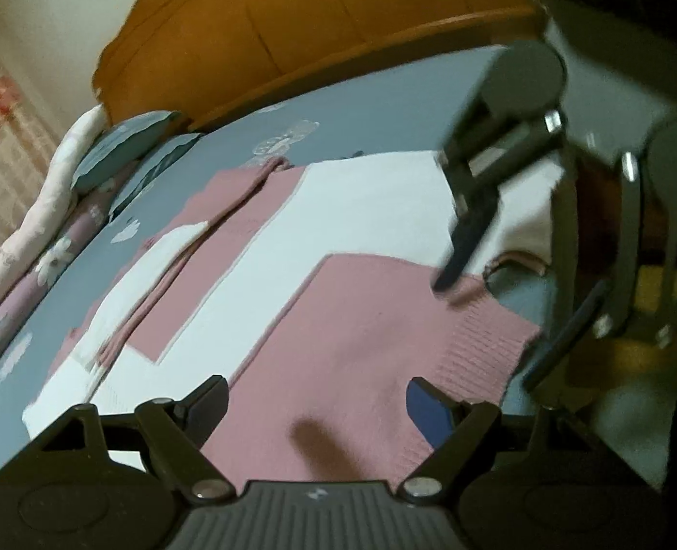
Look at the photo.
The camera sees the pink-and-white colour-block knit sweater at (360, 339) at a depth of 0.206 m.
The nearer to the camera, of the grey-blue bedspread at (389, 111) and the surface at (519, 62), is the surface at (519, 62).
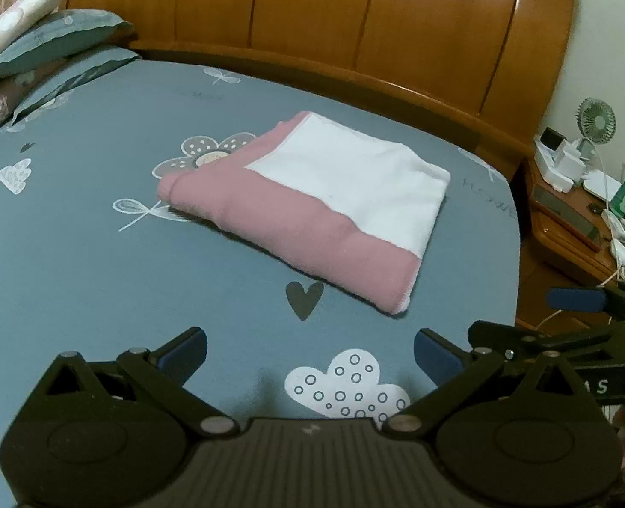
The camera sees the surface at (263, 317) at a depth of 0.277 m.
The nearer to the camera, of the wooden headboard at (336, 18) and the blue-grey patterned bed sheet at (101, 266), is the blue-grey patterned bed sheet.
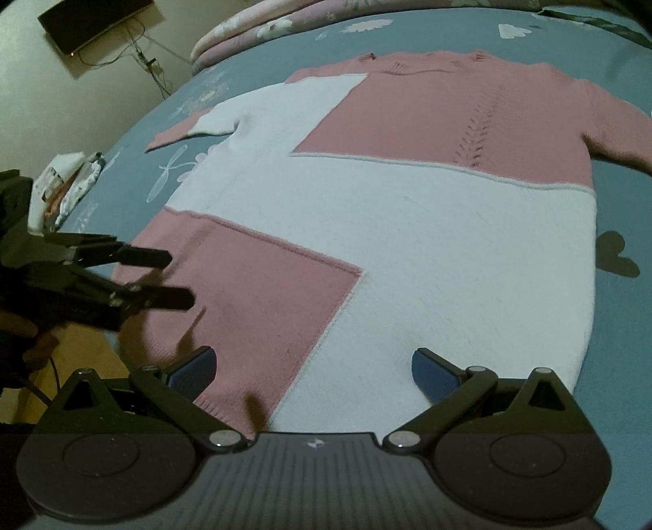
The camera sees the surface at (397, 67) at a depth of 0.332 m.
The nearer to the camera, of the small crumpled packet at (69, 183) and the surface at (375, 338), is the surface at (375, 338).
